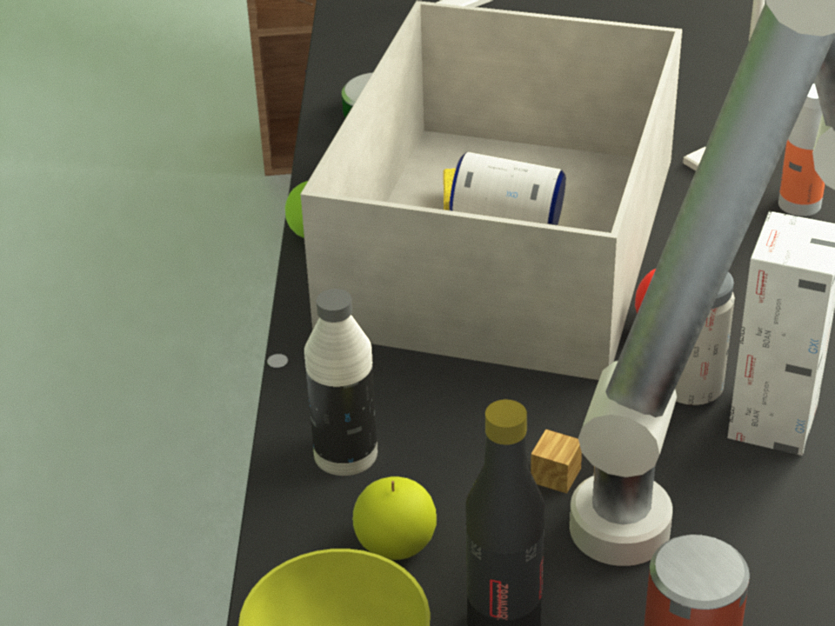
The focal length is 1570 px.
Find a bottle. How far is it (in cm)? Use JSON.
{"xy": [799, 163], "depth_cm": 168.5}
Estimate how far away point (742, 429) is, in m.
1.44
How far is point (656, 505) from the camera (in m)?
1.34
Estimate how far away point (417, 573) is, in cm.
133.0
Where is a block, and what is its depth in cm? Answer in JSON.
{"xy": [556, 461], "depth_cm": 138.2}
